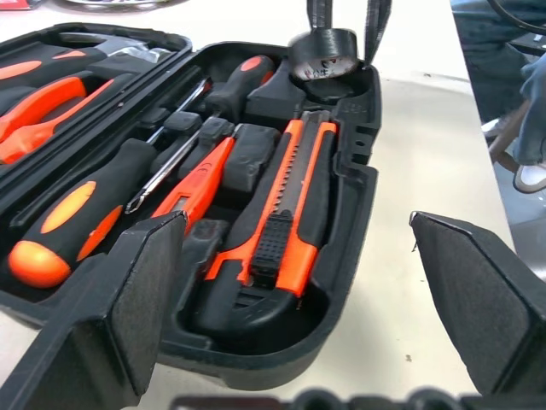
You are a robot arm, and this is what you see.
depth of the black tool case located at (358, 179)
[cm]
The black tool case located at (358, 179) is at a depth of 15.7 centimeters.
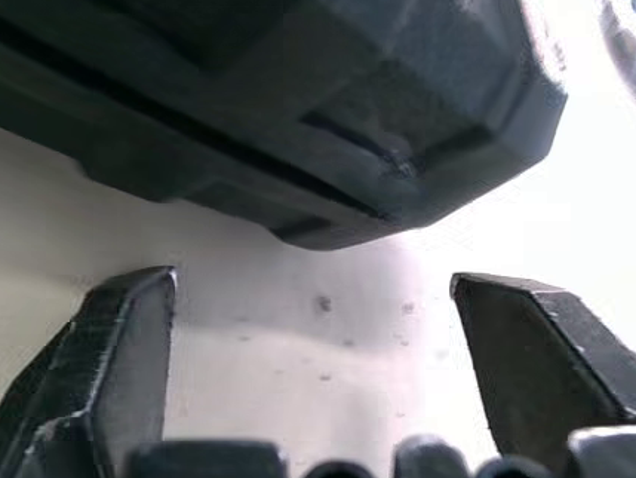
depth of the spot at pixel (276, 303)
[cm]
The spot at pixel (276, 303) is at a depth of 12.2 centimeters.
